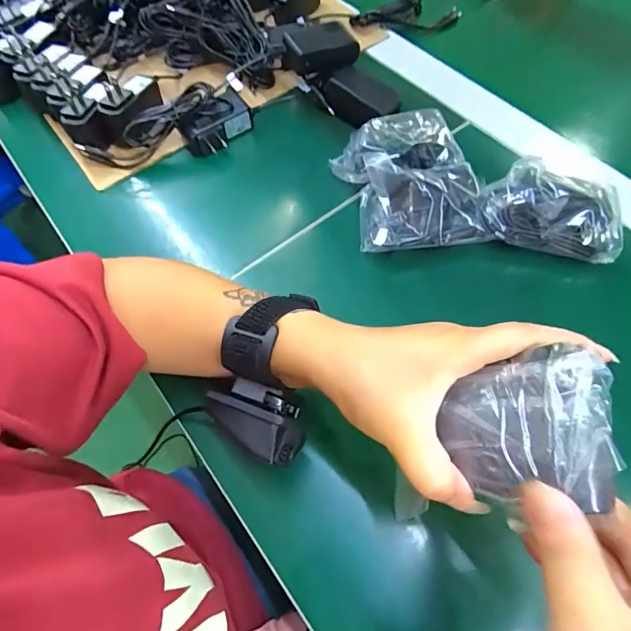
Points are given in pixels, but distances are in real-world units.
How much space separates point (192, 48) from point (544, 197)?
0.42 metres

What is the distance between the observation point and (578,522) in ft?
0.52

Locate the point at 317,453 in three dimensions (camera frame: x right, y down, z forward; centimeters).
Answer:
(0.1, 10.5, 32.7)

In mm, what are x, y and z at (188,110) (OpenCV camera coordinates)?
(-124, -200, 420)

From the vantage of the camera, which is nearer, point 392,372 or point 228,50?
point 392,372

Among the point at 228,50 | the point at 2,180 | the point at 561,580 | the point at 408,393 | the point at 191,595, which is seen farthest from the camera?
the point at 2,180

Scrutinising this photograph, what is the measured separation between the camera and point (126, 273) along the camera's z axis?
291mm

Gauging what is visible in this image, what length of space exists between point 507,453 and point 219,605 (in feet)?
0.68

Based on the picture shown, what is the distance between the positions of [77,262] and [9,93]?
0.38 meters

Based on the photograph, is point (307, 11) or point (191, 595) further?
point (307, 11)

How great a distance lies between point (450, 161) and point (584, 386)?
0.885 feet

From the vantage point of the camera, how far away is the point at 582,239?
1.127 feet

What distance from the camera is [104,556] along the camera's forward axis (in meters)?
0.21

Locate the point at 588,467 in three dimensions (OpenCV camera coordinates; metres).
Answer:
(0.105, 0.059, 0.165)

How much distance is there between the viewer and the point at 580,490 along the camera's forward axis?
165mm

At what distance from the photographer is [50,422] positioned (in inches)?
9.14

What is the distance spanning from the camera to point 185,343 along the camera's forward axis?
0.29 m

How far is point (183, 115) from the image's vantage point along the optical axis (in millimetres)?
421

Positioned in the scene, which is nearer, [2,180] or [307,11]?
[307,11]

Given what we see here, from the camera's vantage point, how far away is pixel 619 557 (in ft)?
0.56

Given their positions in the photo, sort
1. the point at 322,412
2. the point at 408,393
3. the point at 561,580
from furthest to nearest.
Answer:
the point at 322,412
the point at 408,393
the point at 561,580

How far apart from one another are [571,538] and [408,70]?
52.7 centimetres

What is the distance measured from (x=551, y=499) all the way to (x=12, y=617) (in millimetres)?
204
